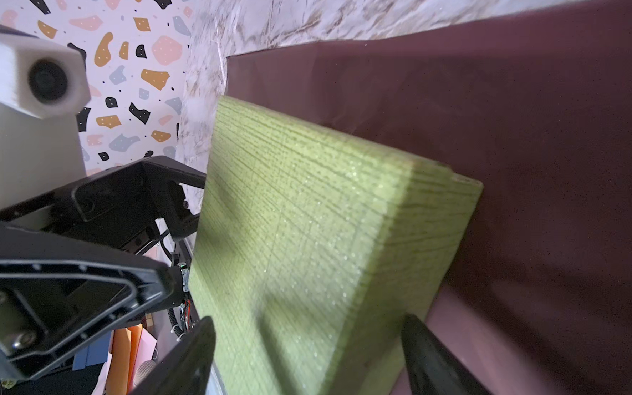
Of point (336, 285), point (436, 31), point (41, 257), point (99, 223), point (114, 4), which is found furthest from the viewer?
point (114, 4)

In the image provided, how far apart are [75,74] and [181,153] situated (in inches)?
16.25

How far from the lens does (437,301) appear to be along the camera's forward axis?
0.121 m

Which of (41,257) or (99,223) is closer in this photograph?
(41,257)

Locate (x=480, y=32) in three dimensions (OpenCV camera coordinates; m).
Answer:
(0.075, -0.071, 0.110)

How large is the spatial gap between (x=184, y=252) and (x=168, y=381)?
1.362 feet

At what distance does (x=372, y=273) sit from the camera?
0.209 feet

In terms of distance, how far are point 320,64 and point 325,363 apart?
0.611 ft

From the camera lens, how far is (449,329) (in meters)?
0.117

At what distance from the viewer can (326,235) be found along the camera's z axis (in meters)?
0.072

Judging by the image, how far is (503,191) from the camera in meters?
0.103

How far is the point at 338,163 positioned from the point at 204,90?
0.422 metres

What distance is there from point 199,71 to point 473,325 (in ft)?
1.664

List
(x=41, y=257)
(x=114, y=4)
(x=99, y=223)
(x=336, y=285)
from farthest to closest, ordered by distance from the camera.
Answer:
1. (x=114, y=4)
2. (x=99, y=223)
3. (x=41, y=257)
4. (x=336, y=285)

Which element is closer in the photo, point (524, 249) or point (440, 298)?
point (524, 249)

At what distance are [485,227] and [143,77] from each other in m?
0.668

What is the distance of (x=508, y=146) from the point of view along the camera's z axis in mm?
102

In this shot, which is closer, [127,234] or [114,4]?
[127,234]

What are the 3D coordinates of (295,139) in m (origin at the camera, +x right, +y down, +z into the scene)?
(-0.007, -0.019, 0.085)

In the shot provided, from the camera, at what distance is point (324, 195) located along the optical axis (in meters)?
0.073

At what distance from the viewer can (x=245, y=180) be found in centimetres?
11.1

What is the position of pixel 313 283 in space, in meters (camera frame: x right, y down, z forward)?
(-0.001, 0.025, 0.076)

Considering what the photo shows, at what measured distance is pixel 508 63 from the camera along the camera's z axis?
102 mm
